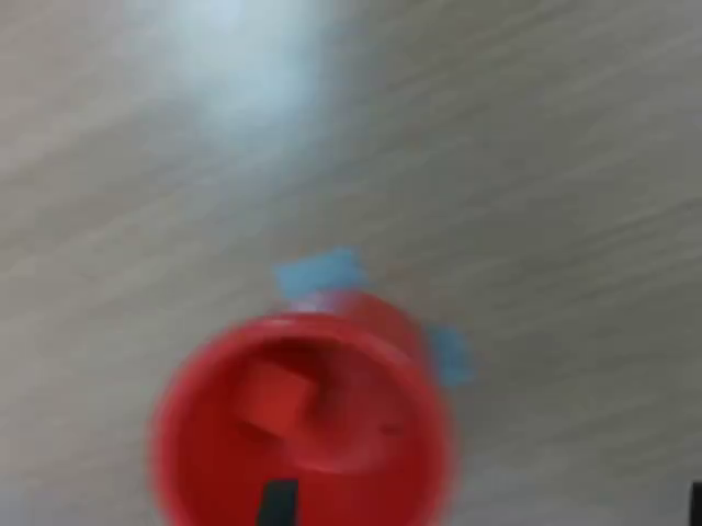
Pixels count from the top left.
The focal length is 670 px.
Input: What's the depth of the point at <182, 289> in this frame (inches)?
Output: 11.0 in.
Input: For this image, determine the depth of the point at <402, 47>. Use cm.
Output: 24.9 cm.
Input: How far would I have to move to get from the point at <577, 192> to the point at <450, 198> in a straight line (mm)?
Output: 47 mm.
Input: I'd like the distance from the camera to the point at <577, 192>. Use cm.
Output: 25.1 cm.
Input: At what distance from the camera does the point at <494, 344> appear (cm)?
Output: 26.8 cm.
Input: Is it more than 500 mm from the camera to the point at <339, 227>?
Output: No.
